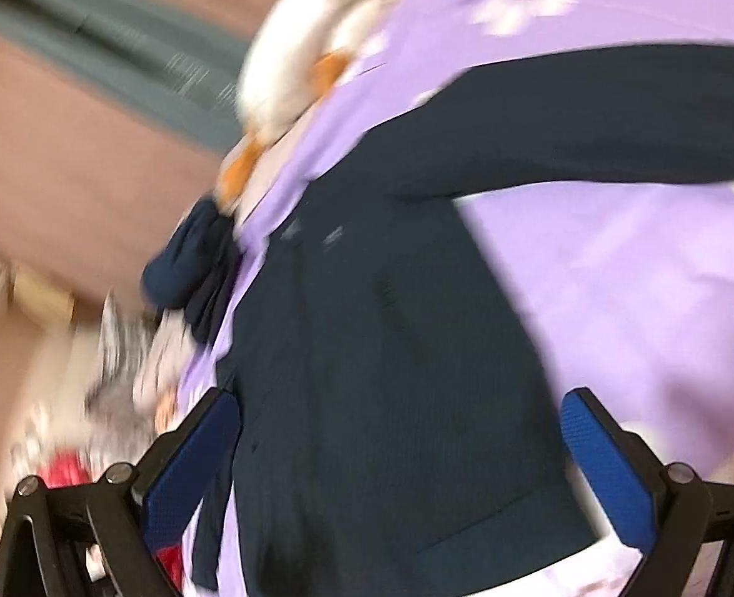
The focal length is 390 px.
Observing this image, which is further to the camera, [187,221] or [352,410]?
[187,221]

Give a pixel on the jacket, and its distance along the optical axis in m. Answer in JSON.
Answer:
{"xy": [377, 373], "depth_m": 0.321}

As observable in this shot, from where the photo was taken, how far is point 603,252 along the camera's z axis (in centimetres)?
20.5

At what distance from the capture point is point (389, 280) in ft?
1.176

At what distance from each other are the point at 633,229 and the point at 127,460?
1439mm

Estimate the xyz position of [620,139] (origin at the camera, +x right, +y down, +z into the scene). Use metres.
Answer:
(0.162, -0.102, 0.192)

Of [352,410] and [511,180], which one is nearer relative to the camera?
[511,180]

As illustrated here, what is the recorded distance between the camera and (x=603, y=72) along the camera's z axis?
207 millimetres

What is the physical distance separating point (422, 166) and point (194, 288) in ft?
2.331

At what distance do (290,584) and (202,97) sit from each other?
1509 millimetres

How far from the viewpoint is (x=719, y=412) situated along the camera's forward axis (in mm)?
118

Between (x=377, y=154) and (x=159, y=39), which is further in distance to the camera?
(x=159, y=39)

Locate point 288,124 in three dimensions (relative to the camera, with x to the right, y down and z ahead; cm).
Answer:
(-20.0, -42.2, 85.7)

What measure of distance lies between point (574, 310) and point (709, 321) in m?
0.089

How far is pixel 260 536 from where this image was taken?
15.41 inches

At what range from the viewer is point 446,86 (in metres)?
0.371

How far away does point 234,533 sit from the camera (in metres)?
0.489

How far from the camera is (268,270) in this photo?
0.662 meters
